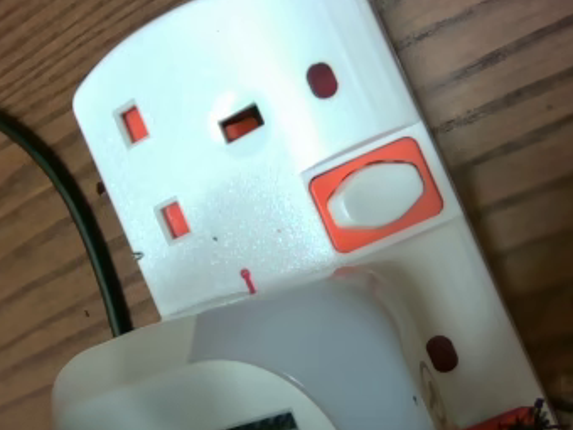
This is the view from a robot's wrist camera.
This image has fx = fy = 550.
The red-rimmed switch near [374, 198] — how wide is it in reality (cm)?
around 2.1 centimetres
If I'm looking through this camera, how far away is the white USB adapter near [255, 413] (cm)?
around 7.8 centimetres
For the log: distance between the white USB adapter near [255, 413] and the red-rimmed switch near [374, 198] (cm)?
around 4.7 centimetres
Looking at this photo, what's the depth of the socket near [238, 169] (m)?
around 0.109 metres
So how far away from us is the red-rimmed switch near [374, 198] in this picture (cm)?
around 10.2 centimetres
